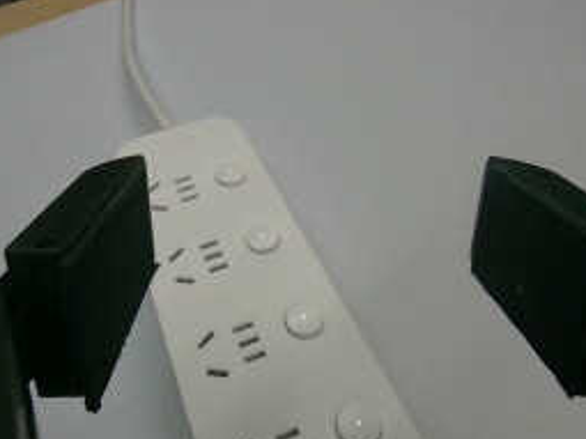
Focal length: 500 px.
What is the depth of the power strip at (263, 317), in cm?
18.6
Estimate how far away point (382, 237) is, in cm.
25.3
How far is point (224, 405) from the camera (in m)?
0.167
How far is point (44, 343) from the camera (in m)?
0.076
